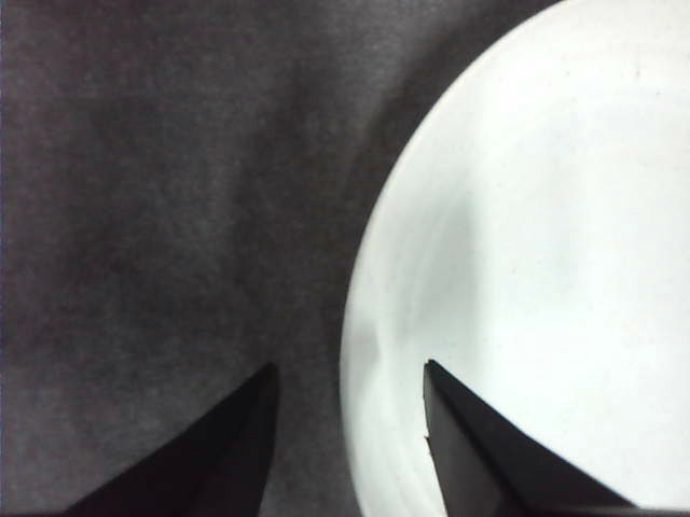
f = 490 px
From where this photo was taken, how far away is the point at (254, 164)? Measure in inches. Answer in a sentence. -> The point at (254, 164) appears at a camera distance of 5.3 in.
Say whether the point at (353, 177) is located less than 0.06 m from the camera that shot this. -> no
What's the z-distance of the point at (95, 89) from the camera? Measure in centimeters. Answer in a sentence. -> The point at (95, 89) lies at roughly 12.5 cm from the camera.
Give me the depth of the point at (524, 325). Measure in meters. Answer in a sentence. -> The point at (524, 325) lies at roughly 0.150 m from the camera.
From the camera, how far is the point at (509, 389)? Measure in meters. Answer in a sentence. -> In this image, the depth of the point at (509, 389) is roughly 0.150 m.
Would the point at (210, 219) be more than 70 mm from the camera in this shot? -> yes
